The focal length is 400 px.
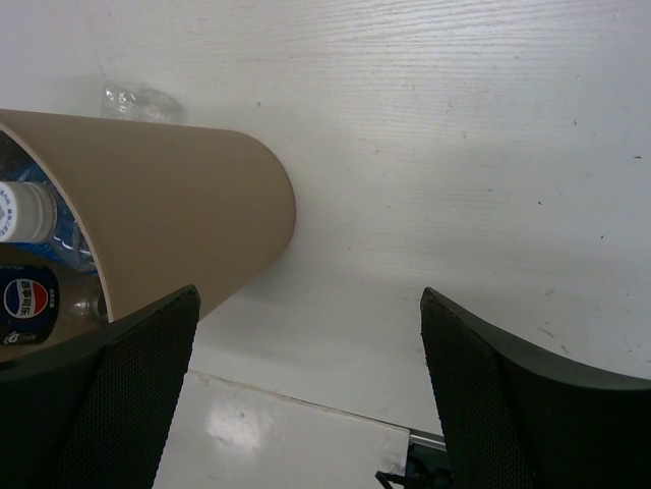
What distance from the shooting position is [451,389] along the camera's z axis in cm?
11.1

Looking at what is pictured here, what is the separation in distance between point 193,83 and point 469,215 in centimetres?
31.0

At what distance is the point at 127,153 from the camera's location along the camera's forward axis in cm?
23.2

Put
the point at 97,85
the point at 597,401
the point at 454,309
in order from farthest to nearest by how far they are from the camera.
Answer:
1. the point at 97,85
2. the point at 454,309
3. the point at 597,401

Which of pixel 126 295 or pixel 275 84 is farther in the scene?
pixel 275 84

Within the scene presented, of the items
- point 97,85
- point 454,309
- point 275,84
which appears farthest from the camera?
point 97,85

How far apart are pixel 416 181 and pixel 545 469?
0.316 m

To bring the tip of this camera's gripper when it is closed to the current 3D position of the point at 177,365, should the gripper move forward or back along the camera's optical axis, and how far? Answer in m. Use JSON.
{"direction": "back", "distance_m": 0.020}

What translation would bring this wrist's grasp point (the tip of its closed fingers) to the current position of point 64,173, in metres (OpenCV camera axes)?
(-0.118, -0.053, 0.039)

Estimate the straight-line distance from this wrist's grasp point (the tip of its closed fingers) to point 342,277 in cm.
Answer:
27.1

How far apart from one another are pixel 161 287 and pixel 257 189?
5.75 inches

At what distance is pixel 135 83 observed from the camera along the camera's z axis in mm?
444

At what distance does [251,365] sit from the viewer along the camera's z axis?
0.502m

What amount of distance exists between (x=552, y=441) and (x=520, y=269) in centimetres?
32.2

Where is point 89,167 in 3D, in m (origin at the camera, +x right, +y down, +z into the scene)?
(-0.121, -0.042, 0.201)

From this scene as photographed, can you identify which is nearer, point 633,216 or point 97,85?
point 633,216

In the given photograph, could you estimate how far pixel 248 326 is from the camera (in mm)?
485

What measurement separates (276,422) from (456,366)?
17.92 inches

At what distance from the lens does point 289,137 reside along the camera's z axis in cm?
39.5

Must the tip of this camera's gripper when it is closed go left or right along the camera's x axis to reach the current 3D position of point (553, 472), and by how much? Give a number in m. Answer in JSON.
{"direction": "right", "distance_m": 0.044}

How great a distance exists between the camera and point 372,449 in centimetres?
46.5

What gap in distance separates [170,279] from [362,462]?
0.367 metres

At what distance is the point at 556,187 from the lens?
1.062 ft

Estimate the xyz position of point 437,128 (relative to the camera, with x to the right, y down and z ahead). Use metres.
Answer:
(0.097, -0.105, 0.344)

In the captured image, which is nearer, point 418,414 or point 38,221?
point 38,221

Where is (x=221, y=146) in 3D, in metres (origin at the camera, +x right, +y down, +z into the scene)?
(-0.087, -0.087, 0.331)

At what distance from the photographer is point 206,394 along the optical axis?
1.775 ft
